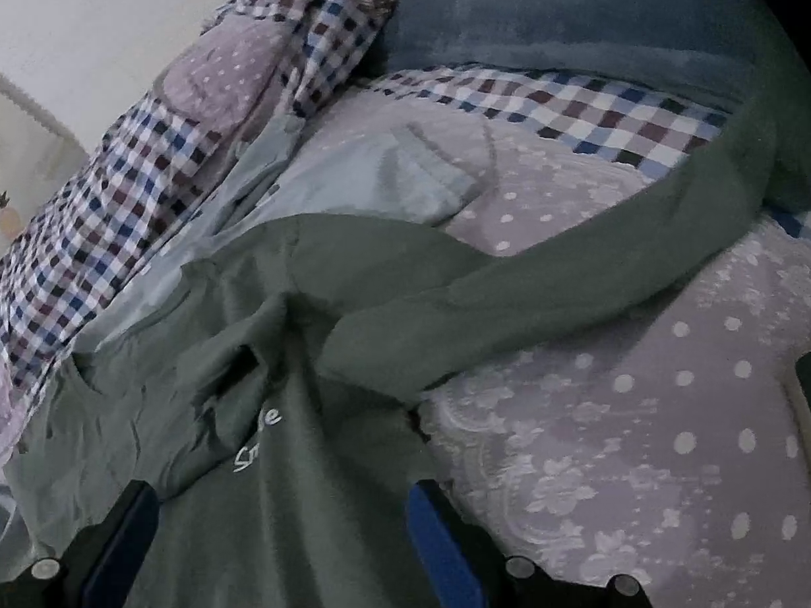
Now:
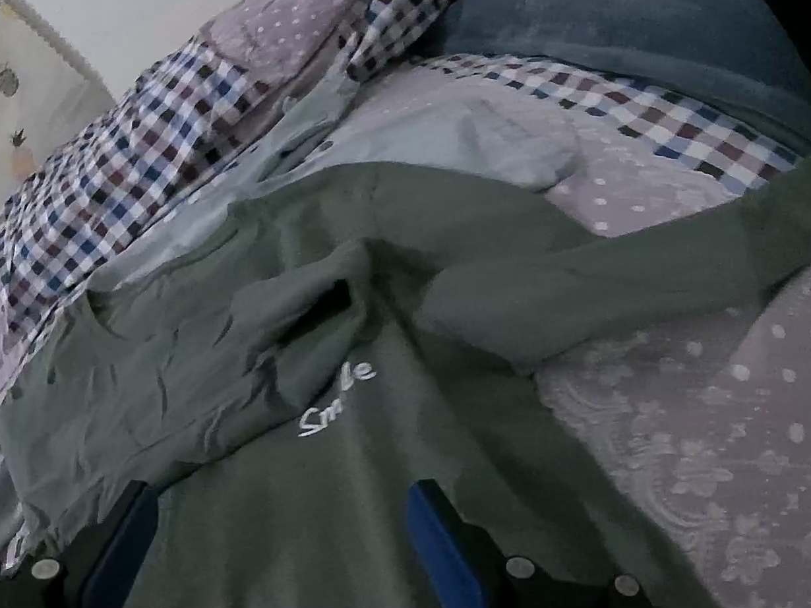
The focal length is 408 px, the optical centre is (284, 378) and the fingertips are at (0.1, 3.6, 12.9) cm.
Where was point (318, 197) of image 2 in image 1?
[253, 253]
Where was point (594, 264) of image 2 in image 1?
[476, 293]
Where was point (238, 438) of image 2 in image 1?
[188, 477]
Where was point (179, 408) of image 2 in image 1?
[149, 453]
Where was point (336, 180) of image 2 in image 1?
[267, 235]
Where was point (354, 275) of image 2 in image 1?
[268, 332]
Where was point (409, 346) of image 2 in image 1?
[307, 393]
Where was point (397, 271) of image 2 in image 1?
[315, 317]
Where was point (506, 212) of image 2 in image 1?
[400, 254]
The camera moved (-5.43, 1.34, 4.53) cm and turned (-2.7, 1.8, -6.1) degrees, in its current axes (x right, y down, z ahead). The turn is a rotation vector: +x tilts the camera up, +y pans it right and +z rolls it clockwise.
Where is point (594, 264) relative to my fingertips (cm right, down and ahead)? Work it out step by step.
In image 1: (476, 293)
Lens distortion: too large to triangulate
Depth by eye ≈ 15.7 cm
Right of the camera ≈ 15.8 cm
Down from the camera ≈ -5.8 cm
From the fingertips = (right, down, depth) − fingertips = (15.8, -5.8, 15.7) − (0.1, 3.6, 12.9) = (15.7, -9.4, 2.8) cm
Would closing now pinch that exact spot? no
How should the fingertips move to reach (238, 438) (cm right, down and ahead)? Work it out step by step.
In image 1: (188, 477)
Lens distortion: small
Without the rotation = (188, 477) rotated by (2.7, -1.8, 6.1) degrees = (166, 446)
Disparity in x = 166 − 238 = -72 px
Pixels from centre = 166 − 284 = -118 px
Depth = (focal length × move right − pixels from centre × move ahead) / disparity = (408 × (-5.43) − (-118) × 4.53) / (-72) = (-2215.44 − (-534.54)) / (-72) = -1680.9 / (-72) = 23.3 cm
Right of the camera = (x − centre x) × depth / focal length = (238 − 284) × 23.3 / 408 = -2.6 cm
Down from the camera = (y − centre y) × depth / focal length = (438 − 378) × 23.3 / 408 = 3.4 cm
From the fingertips = (right, down, depth) − fingertips = (-2.6, 3.4, 23.3) − (0.1, 3.6, 12.9) = (-2.7, -0.2, 10.4) cm
Would closing now pinch that exact spot? no
